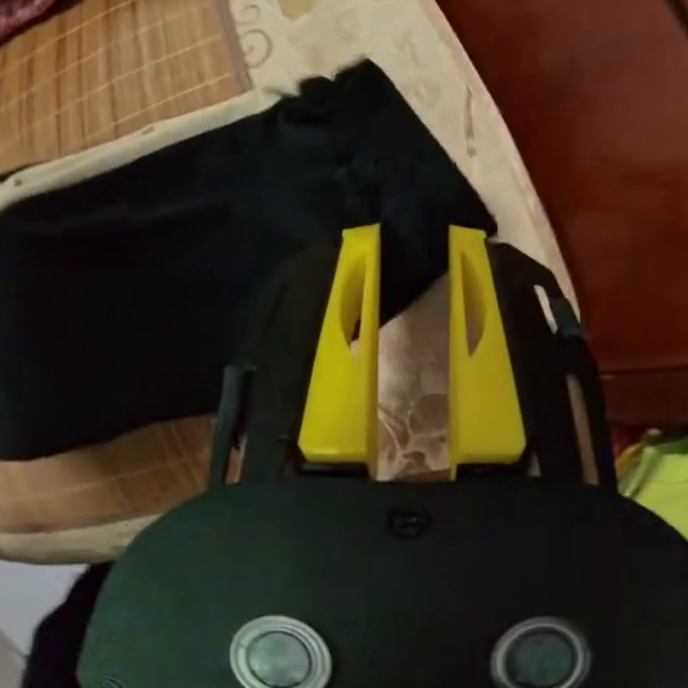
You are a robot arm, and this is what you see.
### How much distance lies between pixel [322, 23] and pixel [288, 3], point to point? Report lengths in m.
Around 0.051 metres, point to point.

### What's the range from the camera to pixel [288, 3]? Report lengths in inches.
Its depth is about 10.6 inches.

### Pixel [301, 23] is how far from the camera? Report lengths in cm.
27.6 centimetres or so.

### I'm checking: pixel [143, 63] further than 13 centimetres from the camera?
Yes.

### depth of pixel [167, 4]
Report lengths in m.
It's roughly 0.266 metres from the lens.

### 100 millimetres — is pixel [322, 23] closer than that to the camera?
No.

